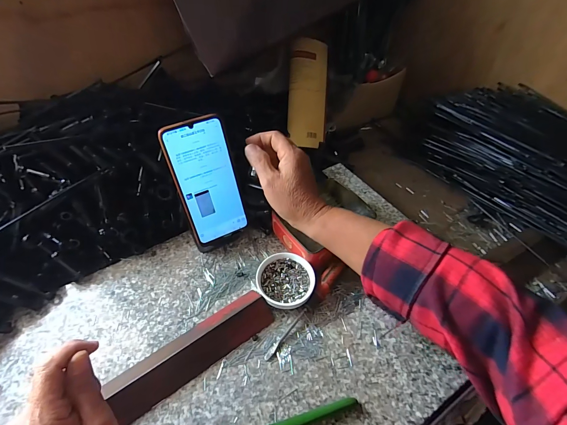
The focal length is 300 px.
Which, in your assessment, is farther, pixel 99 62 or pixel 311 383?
pixel 99 62

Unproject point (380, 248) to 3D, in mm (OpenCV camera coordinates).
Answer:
(93, 35, 294)

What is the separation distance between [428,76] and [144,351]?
74.2 centimetres

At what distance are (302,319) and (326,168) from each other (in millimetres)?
294

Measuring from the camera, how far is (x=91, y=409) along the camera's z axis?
0.219 metres

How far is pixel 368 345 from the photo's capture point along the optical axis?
34.9cm

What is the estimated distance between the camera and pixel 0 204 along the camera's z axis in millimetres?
375

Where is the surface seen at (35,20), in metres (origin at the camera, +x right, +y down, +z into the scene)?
(-0.334, -0.259, 0.385)

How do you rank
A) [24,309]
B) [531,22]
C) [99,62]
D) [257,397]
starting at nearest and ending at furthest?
[257,397] → [24,309] → [99,62] → [531,22]

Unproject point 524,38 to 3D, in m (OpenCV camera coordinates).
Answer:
(0.408, -0.295, 0.528)

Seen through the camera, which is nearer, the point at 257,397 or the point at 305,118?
the point at 257,397

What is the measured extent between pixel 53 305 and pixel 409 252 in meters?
0.431

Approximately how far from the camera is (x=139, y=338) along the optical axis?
1.139 ft

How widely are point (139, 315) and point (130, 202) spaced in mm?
156

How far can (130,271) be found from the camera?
40.6 centimetres

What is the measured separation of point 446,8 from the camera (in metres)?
0.595

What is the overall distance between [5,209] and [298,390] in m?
0.429

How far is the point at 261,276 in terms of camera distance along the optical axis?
381 millimetres

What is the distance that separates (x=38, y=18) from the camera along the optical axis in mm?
384

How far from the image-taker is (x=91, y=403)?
0.222m

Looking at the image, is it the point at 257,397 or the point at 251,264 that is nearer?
the point at 257,397

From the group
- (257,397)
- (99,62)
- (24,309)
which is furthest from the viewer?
(99,62)

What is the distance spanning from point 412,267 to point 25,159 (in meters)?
0.500
